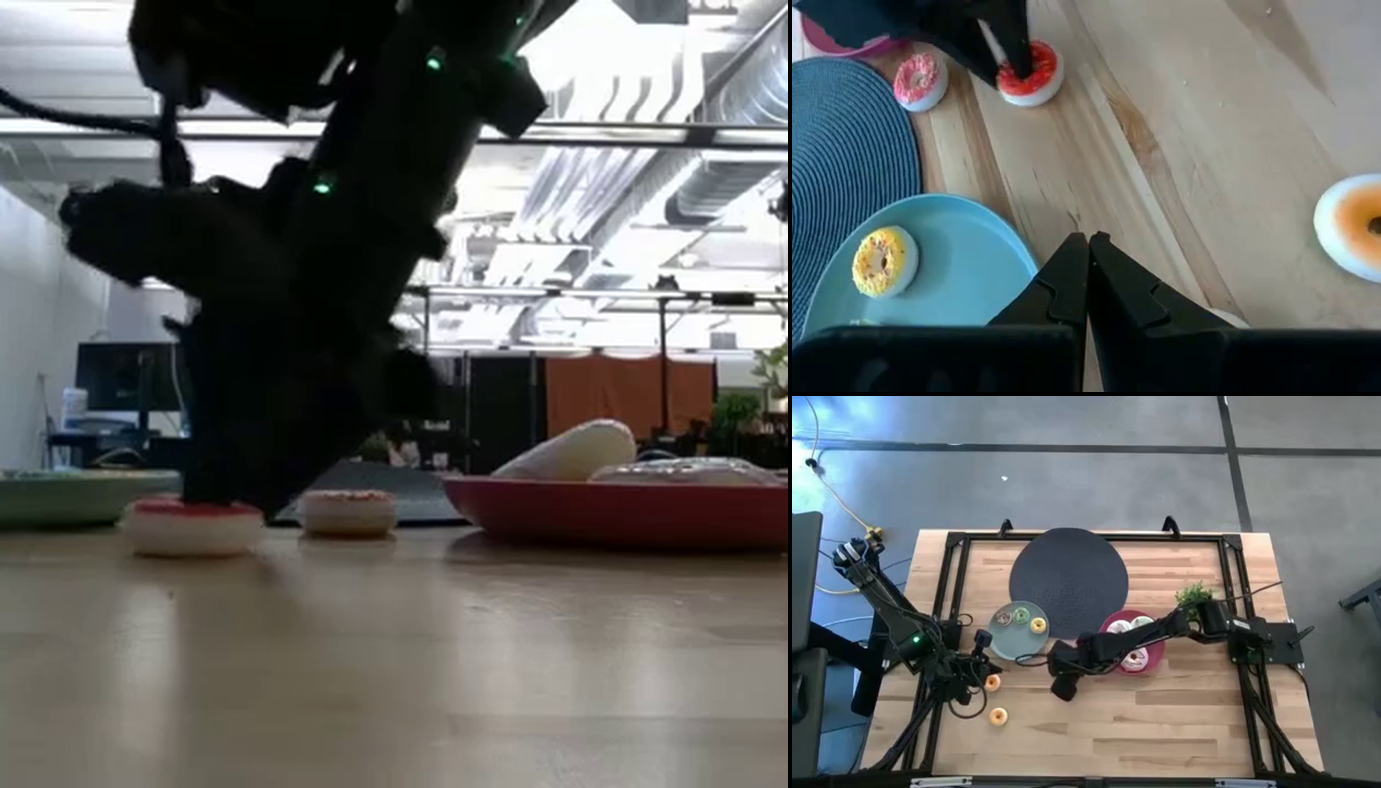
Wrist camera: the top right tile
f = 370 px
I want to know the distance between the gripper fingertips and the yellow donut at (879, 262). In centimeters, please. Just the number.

19.3

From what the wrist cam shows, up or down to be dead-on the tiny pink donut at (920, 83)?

up

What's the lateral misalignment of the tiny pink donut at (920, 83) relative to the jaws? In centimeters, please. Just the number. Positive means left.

12.0

